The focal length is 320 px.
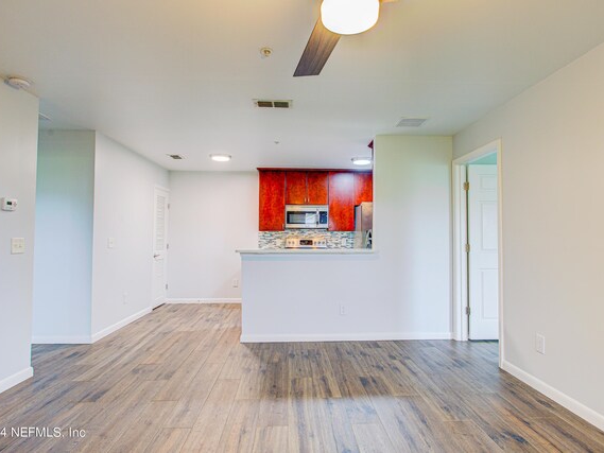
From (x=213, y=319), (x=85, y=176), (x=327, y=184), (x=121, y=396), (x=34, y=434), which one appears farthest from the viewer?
(x=327, y=184)

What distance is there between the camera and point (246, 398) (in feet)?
7.86

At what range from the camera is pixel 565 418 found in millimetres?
2097

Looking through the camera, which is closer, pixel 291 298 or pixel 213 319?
pixel 291 298

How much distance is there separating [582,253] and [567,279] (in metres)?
0.23

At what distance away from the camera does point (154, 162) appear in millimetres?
5280

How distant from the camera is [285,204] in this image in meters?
5.54

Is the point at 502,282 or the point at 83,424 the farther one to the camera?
the point at 502,282

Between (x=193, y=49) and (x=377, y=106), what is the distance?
1.66m

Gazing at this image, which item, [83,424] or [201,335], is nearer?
[83,424]

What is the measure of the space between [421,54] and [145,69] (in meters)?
1.93

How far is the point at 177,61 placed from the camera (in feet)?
7.25

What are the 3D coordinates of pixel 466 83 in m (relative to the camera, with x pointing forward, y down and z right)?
(2.50, -1.13, 1.30)

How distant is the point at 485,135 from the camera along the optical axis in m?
3.16

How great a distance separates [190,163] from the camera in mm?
5379

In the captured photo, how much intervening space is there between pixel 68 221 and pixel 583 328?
4850 mm

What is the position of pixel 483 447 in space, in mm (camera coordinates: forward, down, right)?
(1822, 1271, 1045)

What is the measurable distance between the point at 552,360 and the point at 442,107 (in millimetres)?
2273

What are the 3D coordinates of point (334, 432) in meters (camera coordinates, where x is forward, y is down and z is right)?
(1.97, 1.27, 0.20)

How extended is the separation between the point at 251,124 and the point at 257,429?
2766 mm

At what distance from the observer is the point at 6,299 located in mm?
2555

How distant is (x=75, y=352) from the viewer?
337cm

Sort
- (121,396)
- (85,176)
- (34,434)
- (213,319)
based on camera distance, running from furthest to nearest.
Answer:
(213,319)
(85,176)
(121,396)
(34,434)
